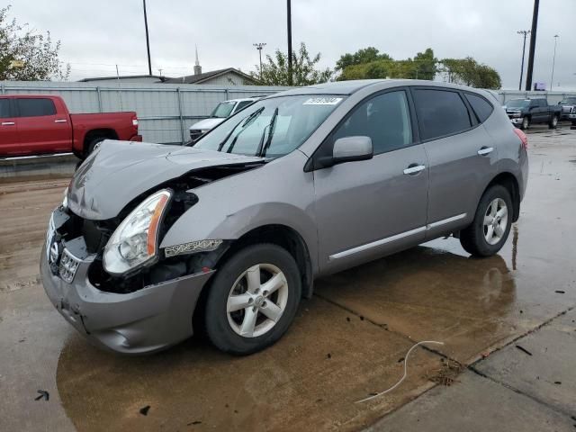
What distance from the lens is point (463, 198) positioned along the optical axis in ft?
14.6

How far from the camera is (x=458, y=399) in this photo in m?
2.68

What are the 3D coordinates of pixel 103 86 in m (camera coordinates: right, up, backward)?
(-6.51, 4.57, -17.69)

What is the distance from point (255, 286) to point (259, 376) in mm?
531

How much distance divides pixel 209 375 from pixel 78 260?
1010 millimetres

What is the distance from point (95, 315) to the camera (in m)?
2.67

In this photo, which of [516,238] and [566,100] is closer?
[516,238]

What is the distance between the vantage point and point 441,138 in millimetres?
4281

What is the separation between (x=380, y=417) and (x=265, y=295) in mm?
995

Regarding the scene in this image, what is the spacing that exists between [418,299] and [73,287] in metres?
2.60

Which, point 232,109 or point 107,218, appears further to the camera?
point 232,109

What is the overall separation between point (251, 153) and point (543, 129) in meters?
29.3

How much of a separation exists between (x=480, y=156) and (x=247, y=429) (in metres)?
3.23

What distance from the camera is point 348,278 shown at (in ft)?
14.8

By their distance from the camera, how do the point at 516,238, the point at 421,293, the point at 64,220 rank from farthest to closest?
1. the point at 516,238
2. the point at 421,293
3. the point at 64,220

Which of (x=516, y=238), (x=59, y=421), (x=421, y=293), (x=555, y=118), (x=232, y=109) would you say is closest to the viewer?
(x=59, y=421)

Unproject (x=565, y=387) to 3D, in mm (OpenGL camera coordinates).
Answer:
(1534, -947, -2762)

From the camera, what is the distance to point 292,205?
10.6ft

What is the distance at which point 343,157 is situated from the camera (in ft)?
10.9

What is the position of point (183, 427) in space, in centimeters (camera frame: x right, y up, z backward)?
(-53, -107, -252)

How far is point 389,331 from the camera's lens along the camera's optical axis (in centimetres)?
348

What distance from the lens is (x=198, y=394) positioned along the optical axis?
2.80m

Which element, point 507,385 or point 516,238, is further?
point 516,238
